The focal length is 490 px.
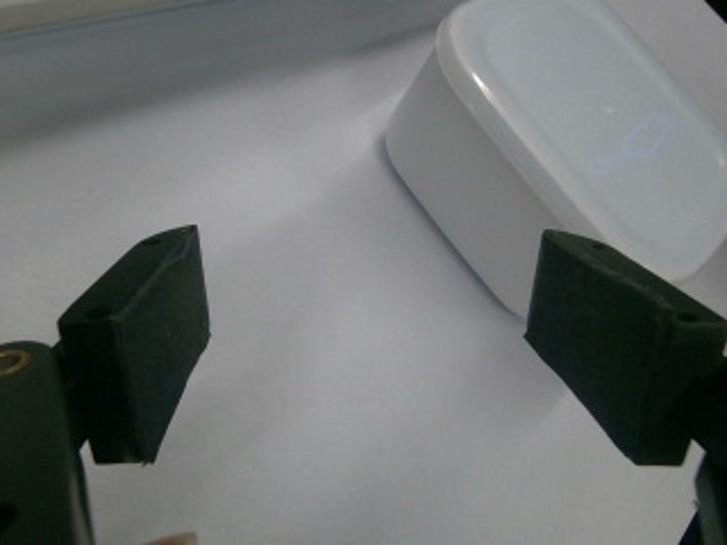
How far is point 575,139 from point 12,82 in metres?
0.197

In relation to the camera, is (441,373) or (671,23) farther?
(671,23)

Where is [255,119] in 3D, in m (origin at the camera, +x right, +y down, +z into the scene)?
(-0.045, -0.064, 0.202)

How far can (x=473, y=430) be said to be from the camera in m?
0.185

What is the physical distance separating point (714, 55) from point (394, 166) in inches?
14.18

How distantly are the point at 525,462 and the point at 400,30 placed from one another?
0.220m

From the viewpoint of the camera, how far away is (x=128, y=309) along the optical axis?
0.072 m

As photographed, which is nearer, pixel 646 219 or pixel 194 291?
pixel 194 291

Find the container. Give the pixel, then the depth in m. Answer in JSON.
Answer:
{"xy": [571, 141], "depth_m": 0.172}

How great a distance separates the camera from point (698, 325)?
7.4 centimetres

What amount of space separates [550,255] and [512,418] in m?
0.112

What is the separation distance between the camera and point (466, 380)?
0.632 ft

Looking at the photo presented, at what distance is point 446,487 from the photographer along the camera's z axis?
17.1 centimetres

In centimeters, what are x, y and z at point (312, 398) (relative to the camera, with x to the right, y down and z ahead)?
(-1.7, 4.2, 16.4)

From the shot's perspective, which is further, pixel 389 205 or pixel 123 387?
pixel 389 205

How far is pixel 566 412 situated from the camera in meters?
0.207

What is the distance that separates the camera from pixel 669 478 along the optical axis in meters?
0.216

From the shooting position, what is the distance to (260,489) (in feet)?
0.477
